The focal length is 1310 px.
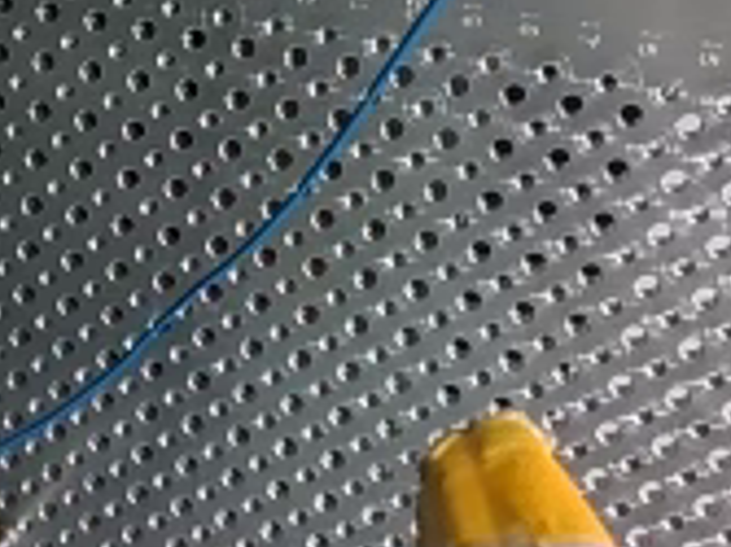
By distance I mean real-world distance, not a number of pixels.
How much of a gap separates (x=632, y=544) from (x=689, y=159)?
0.153 m

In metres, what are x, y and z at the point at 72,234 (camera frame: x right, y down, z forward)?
(-0.119, -0.016, 0.527)

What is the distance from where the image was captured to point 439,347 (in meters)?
0.516

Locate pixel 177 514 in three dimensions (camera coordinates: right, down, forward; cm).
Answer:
(-8.0, 10.3, 56.1)

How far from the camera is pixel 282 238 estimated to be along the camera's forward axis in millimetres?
512

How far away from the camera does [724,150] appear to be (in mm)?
475

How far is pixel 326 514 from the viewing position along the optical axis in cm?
54.8

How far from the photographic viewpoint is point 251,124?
500 millimetres

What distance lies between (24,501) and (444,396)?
0.640 feet

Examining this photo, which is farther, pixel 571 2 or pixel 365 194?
pixel 365 194

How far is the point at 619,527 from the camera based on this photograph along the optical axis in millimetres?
527

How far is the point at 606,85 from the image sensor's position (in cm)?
47.8

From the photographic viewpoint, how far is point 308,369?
1.733 feet

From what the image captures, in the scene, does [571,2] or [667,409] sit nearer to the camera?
[571,2]

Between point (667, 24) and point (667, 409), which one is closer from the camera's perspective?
point (667, 24)

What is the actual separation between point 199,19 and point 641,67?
0.159 metres

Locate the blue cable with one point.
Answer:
[352, 120]

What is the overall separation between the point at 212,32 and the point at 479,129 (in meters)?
0.105
